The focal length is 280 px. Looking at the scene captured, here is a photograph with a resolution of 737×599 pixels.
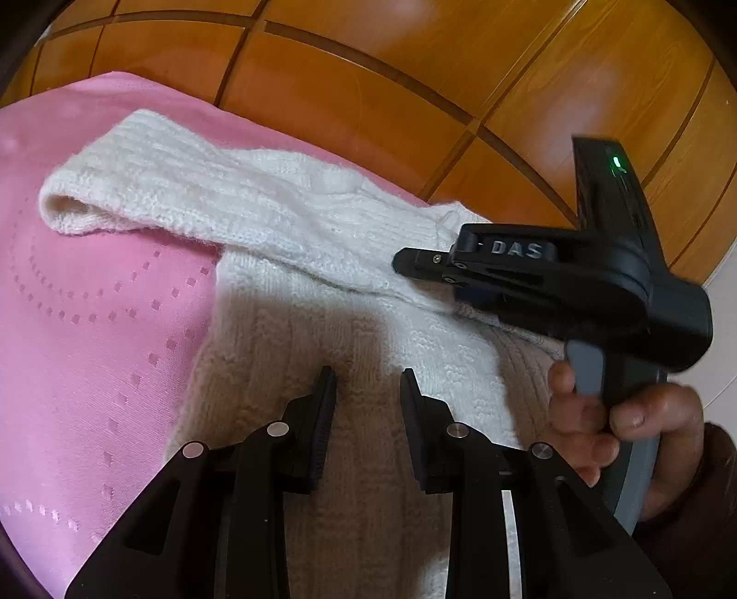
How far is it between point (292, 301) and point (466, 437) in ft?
0.314

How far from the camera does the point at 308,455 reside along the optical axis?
0.067 meters

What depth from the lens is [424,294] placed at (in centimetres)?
17.6

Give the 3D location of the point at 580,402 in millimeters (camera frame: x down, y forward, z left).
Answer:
(52, 111, -112)

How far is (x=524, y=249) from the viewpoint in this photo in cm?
11.2

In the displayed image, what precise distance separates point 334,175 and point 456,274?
0.469ft

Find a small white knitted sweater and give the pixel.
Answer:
[286, 221]

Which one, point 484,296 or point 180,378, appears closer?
point 180,378

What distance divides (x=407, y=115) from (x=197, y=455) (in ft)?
1.467

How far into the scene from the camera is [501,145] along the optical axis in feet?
1.216

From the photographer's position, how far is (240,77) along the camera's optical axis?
29.3 cm

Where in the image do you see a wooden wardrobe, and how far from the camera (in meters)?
[415,83], 0.315 meters

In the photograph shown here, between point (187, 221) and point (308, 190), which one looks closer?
point (187, 221)

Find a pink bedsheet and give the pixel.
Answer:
(92,350)

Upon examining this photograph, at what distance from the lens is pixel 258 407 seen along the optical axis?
9.1 cm

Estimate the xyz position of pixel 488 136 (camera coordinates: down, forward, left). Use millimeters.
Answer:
(-265, 362, -191)

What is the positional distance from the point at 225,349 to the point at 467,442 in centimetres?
8.9

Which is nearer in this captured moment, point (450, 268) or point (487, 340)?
point (450, 268)

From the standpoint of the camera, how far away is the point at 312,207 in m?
0.186

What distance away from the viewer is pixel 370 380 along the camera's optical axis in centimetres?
12.6
